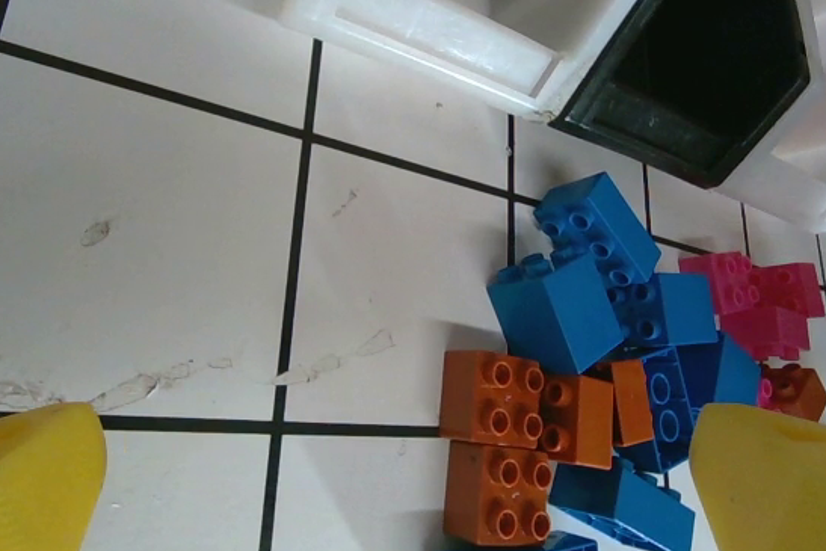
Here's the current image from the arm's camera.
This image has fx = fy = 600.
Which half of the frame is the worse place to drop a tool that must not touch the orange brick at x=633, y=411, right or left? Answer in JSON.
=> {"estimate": "right"}
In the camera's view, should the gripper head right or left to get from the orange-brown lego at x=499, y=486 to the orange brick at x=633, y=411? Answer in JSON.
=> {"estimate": "right"}
